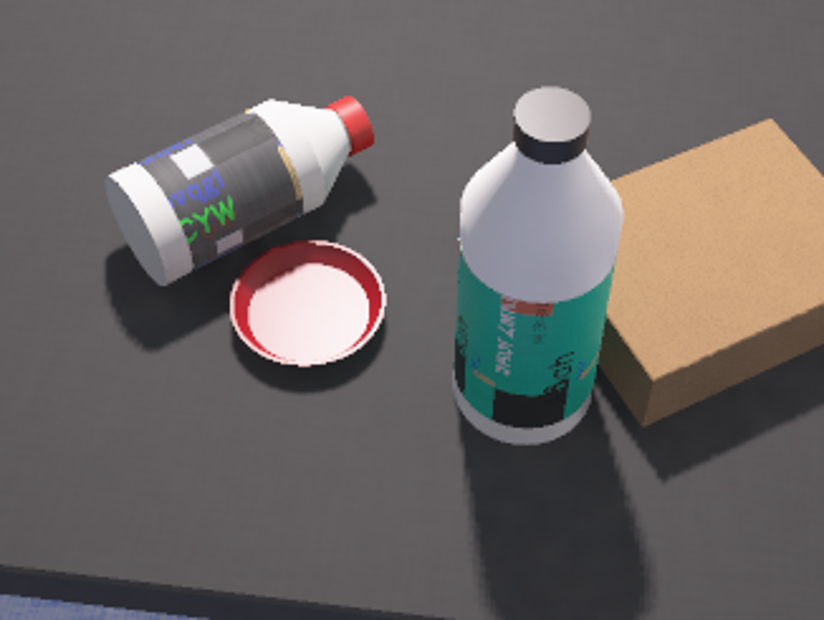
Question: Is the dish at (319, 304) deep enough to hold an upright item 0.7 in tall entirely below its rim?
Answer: no

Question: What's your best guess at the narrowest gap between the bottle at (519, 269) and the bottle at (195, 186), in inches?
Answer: 4.3 in

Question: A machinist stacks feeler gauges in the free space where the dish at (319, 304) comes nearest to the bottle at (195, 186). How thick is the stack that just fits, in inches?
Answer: 0.4 in

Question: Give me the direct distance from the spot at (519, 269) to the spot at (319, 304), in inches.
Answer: 7.1 in

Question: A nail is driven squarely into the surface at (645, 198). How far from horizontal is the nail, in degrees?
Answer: 90 degrees

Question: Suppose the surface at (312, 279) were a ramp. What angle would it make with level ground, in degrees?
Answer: 0 degrees

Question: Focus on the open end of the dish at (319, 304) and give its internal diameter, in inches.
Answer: 2.9 in

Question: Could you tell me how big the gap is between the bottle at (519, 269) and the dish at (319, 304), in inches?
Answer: 1.7 in

